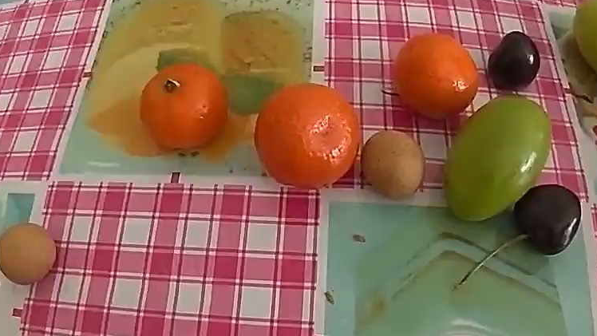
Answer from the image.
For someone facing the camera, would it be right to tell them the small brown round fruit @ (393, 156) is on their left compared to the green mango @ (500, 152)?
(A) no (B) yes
A
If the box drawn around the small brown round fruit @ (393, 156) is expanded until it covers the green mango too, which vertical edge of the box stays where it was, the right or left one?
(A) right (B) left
B
